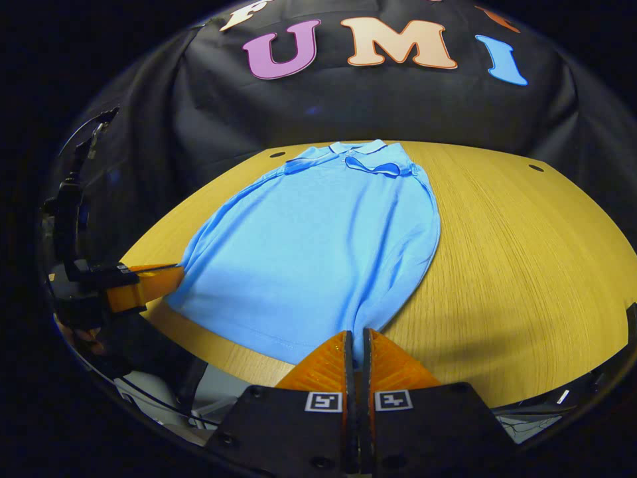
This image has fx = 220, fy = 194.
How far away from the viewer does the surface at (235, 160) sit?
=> 77.8 centimetres
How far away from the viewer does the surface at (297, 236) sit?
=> 25.9 centimetres
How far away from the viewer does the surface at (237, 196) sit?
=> 37.9 centimetres
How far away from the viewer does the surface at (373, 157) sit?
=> 46.7 centimetres
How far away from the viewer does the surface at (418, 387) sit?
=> 6.5 centimetres
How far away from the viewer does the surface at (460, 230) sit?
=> 21.1 centimetres
